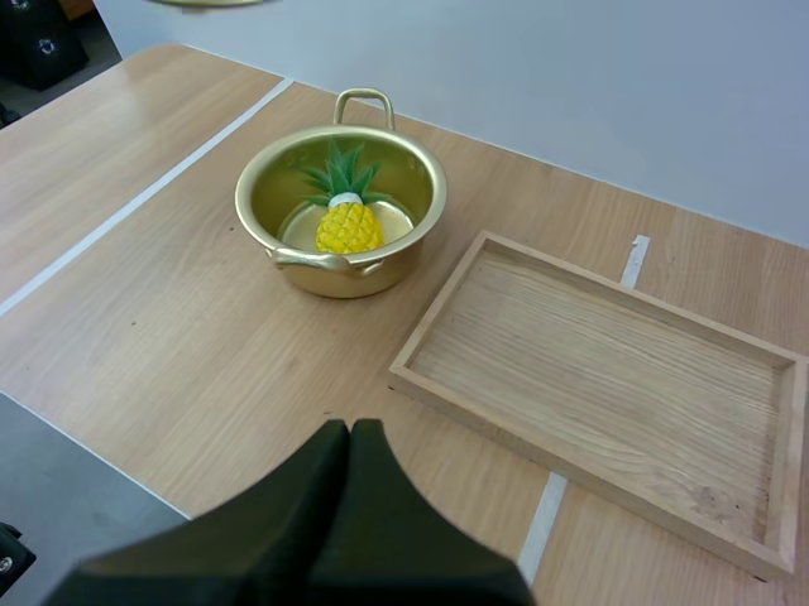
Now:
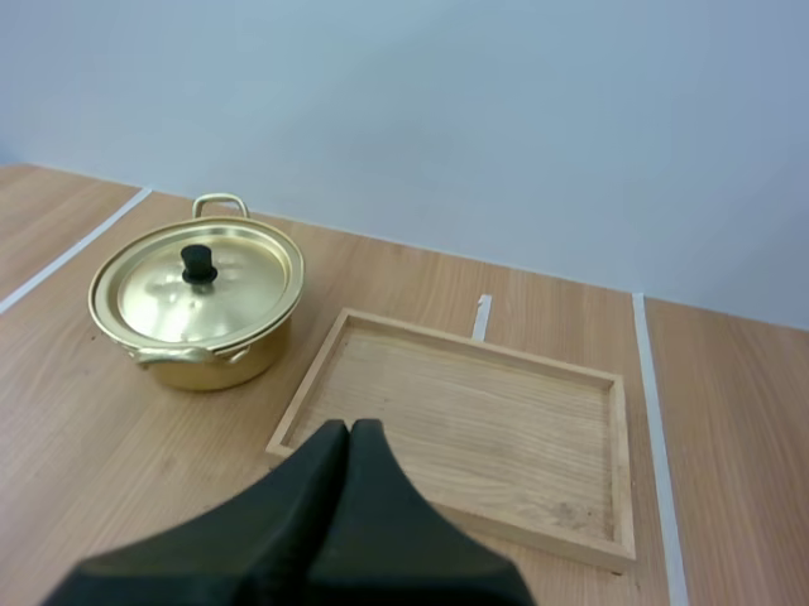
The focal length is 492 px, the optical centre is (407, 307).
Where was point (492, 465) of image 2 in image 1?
[627, 429]
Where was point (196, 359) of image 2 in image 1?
[330, 266]
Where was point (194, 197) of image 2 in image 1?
[337, 92]
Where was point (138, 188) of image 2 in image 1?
[280, 78]
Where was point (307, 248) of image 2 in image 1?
[447, 158]
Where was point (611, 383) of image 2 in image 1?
[790, 363]
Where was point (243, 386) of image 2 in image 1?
[369, 299]
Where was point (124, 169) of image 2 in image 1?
[269, 56]
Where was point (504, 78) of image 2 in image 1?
out of view
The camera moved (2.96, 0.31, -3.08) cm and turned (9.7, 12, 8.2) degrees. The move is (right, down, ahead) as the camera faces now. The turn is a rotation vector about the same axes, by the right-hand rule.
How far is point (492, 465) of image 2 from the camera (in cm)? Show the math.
Same point in image 1: (627, 429)
Lens distortion: small
Without the rotation = (627, 429) rotated by (-9.7, -12, -8.2) degrees = (541, 484)
Parallax in x = 541 − 492 = 49 px
Pixels from centre = 541 − 407 = 134 px
Depth = (focal length × move right − pixels from centre × move ahead) / parallax = (492 × 2.96 − 134 × (-3.08)) / 49 = (1456.32 − (-412.72)) / 49 = 1869.04 / 49 = 38.1 cm
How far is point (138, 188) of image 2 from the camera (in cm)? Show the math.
Same point in image 1: (280, 78)
Lens distortion: small
Without the rotation = (280, 78) rotated by (-9.7, -12, -8.2) degrees = (147, 186)
Parallax in x = 147 − 138 = 9 px, too small to triangulate
Estimated depth ≈ 62.5 cm
